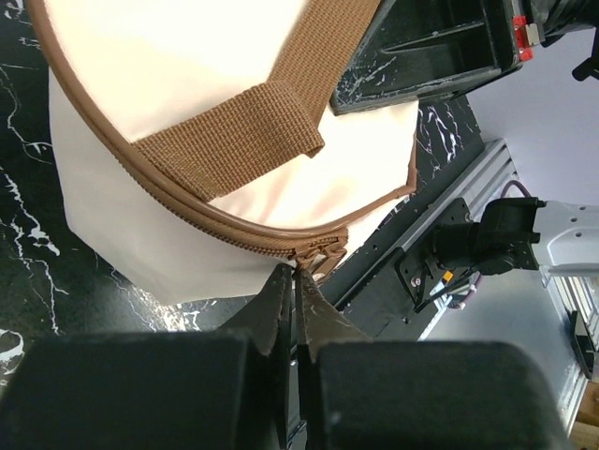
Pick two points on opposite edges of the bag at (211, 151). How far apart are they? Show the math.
True span ≈ 15.4 cm
Edge pixels: (54, 151), (414, 151)
Span in the image = 414 - 54 = 360 px
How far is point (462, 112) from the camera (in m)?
0.64
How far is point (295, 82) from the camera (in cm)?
14.3
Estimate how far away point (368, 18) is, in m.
0.15
